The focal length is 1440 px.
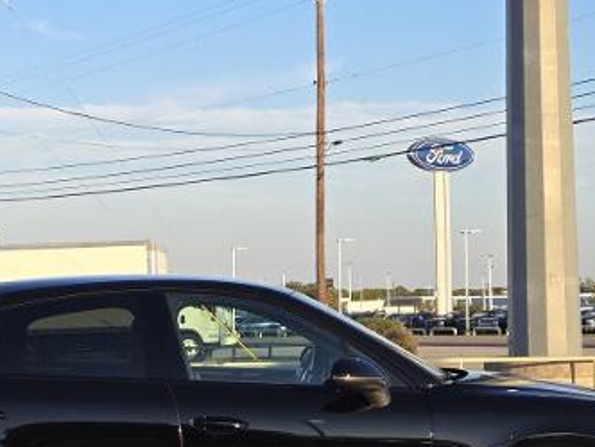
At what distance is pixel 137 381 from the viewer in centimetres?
640

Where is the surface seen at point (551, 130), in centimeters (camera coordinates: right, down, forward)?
(447, -164, 2569)

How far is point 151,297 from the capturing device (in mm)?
6601

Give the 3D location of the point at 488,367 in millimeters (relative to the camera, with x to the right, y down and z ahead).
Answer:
(3056, 2302, 23217)

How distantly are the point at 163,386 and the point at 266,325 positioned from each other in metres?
0.57

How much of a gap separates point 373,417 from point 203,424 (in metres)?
0.76

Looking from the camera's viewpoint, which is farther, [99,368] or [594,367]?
[594,367]

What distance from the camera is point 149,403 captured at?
6334mm

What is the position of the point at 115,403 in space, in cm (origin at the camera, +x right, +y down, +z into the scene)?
(-81, 79, 633)

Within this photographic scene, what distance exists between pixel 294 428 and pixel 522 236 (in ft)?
65.9

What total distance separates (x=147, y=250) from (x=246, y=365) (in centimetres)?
4340

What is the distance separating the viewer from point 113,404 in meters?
6.32

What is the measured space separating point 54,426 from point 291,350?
3.71 feet

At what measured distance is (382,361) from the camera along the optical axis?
21.4ft

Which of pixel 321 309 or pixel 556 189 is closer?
pixel 321 309

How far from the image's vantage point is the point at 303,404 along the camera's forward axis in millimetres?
6370

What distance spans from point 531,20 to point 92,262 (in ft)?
93.6

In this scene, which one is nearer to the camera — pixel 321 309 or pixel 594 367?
pixel 321 309

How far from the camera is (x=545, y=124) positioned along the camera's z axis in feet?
84.1

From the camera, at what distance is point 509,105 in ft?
86.0

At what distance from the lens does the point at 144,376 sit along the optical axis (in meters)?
6.42
